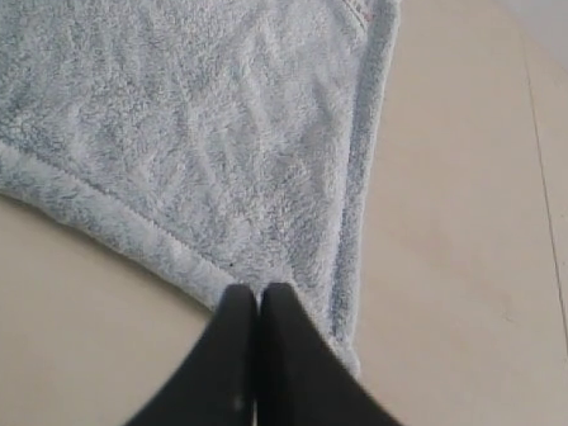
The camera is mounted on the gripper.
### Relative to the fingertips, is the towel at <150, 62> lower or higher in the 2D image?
The towel at <150, 62> is higher in the 2D image.

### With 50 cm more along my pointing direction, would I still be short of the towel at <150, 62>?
nope

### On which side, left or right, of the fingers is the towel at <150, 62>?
Left, that's it.

